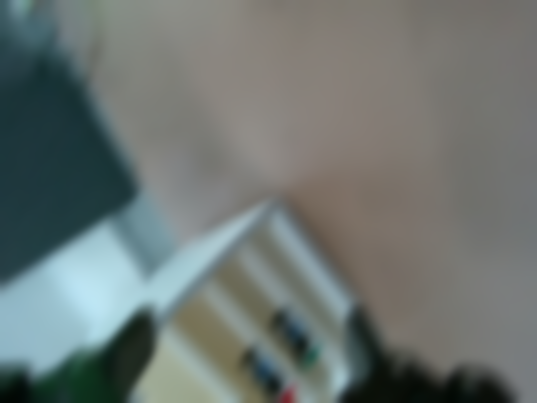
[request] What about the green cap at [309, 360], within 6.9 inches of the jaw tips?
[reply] no
